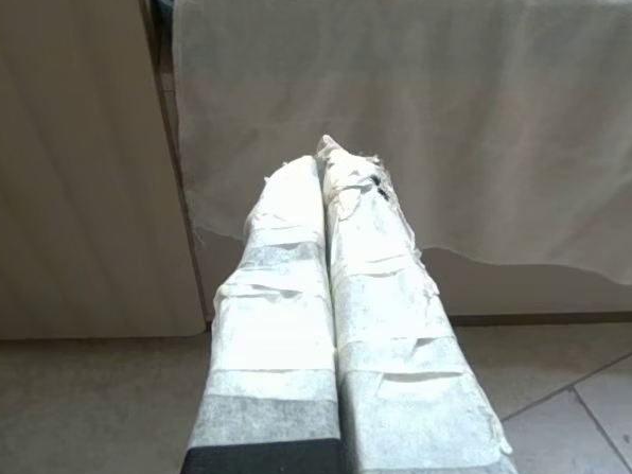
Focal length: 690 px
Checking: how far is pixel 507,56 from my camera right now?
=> 37.9 centimeters
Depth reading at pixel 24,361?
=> 69.9 centimeters
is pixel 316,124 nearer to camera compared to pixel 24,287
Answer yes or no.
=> yes
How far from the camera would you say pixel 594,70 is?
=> 39.1 centimeters
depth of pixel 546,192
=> 48.5 centimeters
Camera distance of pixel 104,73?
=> 35.5 centimeters
